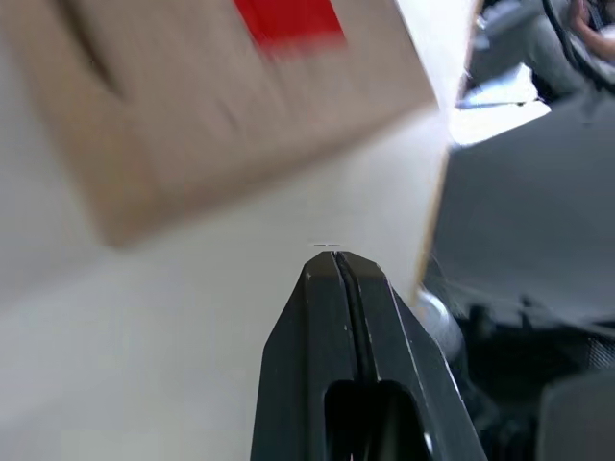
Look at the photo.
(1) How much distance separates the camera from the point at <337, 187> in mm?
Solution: 201
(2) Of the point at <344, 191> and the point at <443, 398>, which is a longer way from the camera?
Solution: point at <344, 191>
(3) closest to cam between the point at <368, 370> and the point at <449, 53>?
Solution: point at <368, 370>
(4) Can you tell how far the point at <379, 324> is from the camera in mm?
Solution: 66
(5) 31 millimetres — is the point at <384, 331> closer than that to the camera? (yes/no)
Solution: No
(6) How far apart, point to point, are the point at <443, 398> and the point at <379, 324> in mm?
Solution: 15
